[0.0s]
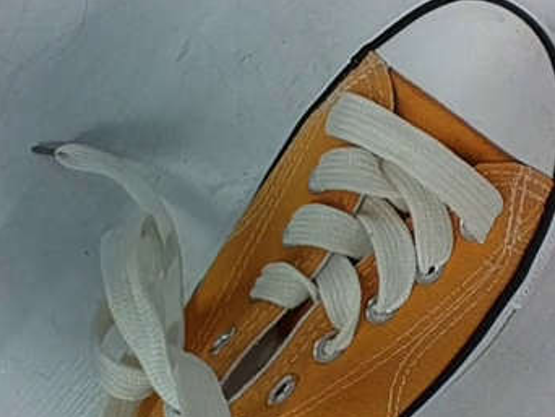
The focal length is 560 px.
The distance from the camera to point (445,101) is 0.147 m.
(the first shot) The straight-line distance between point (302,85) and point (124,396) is 0.132 m.
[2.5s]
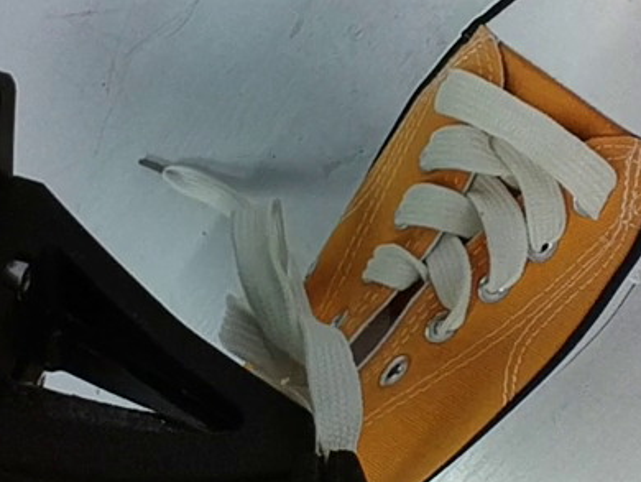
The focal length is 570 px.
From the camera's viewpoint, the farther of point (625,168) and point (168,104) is point (168,104).
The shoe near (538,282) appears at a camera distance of 0.140 m.
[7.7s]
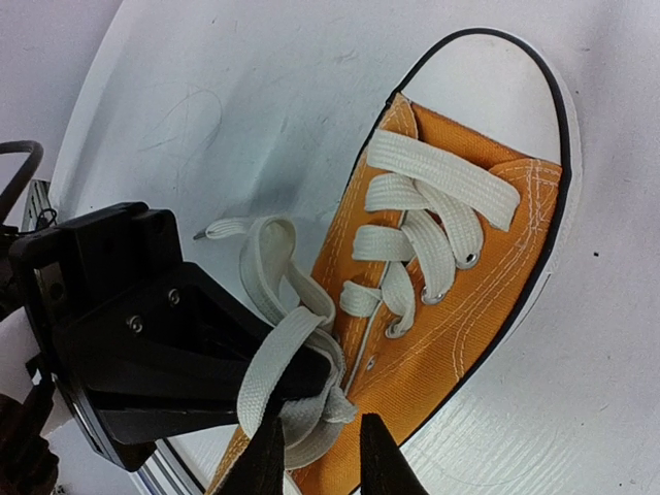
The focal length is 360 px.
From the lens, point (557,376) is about 0.120 m away.
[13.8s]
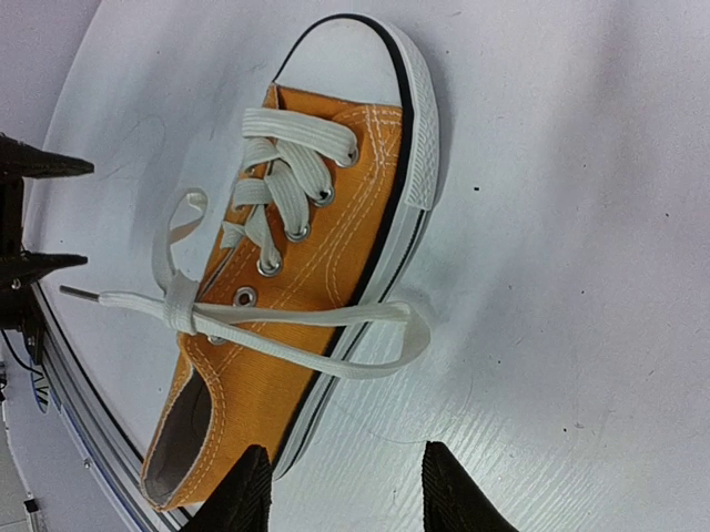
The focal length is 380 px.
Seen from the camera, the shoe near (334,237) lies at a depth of 0.143 m.
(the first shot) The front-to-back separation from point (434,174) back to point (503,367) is 0.036 m.
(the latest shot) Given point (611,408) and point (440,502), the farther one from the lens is point (611,408).
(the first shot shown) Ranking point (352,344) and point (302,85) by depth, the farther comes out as point (302,85).
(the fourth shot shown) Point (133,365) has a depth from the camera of 0.276 m.
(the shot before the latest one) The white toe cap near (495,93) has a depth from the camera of 0.100 m.
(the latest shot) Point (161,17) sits 0.303 m from the camera.
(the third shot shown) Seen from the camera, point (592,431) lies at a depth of 0.108 m.
